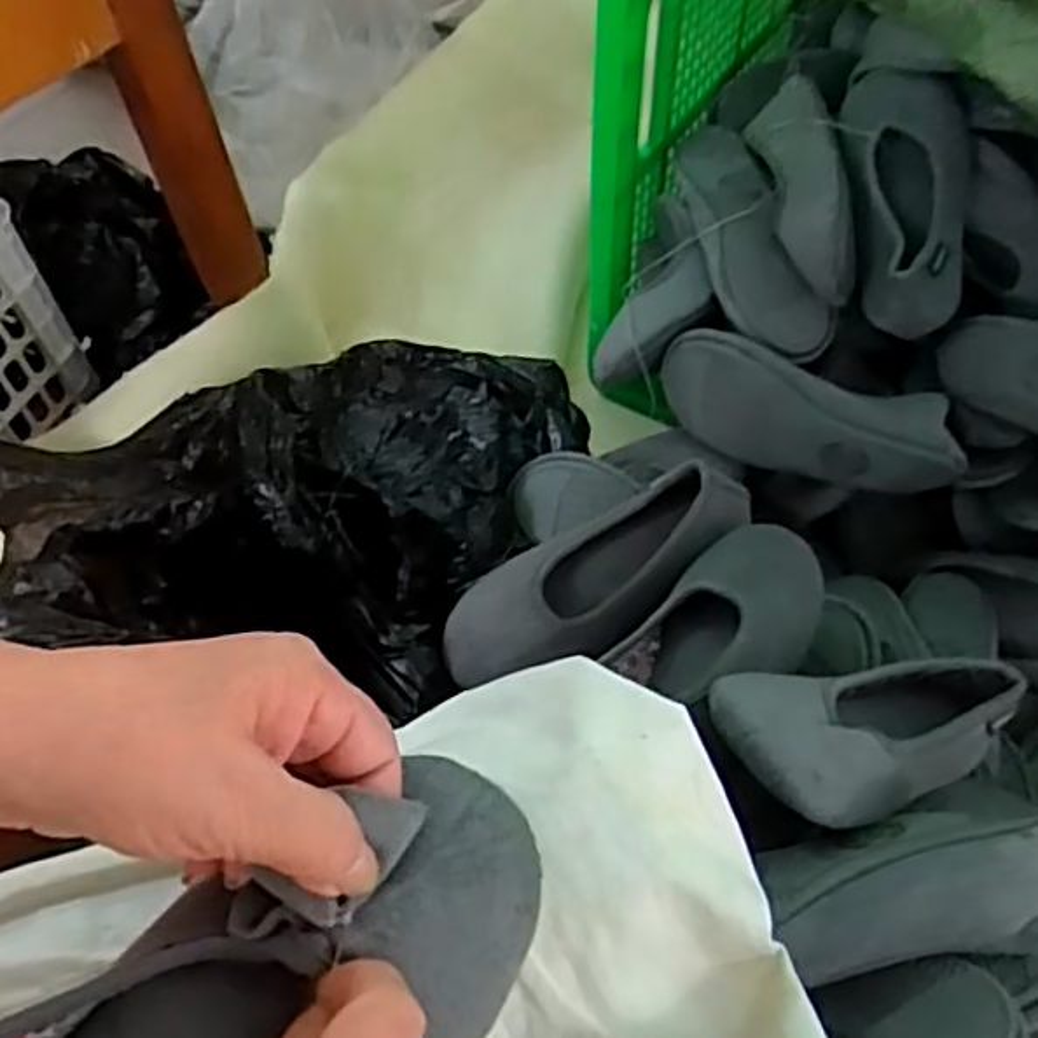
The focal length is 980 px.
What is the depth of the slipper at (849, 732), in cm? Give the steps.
Opposite edges: (711, 717), (1025, 693)
Real size across the view ≈ 17.8 cm
Size in pixels = √((1025 − 711)² + (717 − 693)²) = 315 px
Depth = focal length × real size / size in pixels = 980 × 17.8 / 315 = 55.4 cm
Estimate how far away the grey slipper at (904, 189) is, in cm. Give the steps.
Opposite edges: (894, 69), (927, 335)
Real size across the view ≈ 20.7 cm
Size in pixels = √((927 − 894)² + (335 − 69)²) = 268 px
Depth = focal length × real size / size in pixels = 980 × 20.7 / 268 = 75.7 cm
